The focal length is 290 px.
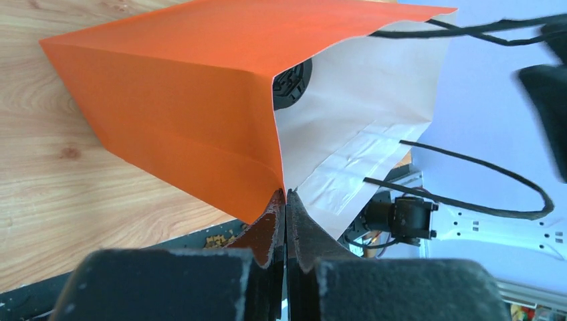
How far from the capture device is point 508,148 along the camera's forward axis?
2.242 ft

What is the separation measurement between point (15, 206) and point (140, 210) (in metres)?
0.11

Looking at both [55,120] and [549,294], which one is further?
[549,294]

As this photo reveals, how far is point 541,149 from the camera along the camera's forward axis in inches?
25.14

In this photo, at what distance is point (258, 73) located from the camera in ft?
0.36

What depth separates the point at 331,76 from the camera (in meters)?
0.32

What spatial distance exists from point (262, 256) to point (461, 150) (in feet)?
2.73

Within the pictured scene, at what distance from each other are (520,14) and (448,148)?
13.18 inches

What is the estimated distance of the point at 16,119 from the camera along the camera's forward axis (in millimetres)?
258

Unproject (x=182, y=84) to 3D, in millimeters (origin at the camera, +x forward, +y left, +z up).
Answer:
(141, 52, 39)

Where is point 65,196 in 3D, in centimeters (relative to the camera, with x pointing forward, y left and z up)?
(28.1, 22.0, -3.3)

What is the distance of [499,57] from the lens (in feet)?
2.19

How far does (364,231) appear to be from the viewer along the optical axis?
0.61 metres

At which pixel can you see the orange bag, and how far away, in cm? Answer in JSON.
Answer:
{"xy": [174, 100], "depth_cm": 15.3}

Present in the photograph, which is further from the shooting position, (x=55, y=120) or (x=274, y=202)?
(x=55, y=120)

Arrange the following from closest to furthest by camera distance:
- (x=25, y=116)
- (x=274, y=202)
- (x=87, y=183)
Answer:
(x=274, y=202) → (x=25, y=116) → (x=87, y=183)

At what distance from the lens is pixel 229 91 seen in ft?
0.41

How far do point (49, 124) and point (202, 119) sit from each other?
0.742ft
